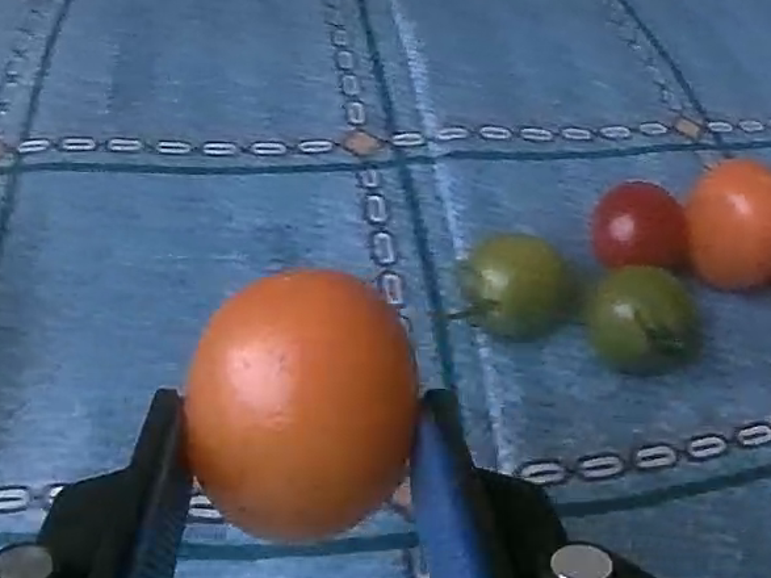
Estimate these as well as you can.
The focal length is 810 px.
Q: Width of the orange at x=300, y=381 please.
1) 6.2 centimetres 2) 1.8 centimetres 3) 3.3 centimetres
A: 3)
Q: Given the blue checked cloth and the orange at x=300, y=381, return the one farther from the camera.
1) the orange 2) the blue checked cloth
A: 2)
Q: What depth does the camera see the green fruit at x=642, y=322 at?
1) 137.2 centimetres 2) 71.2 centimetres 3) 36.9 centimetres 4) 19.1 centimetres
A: 4)
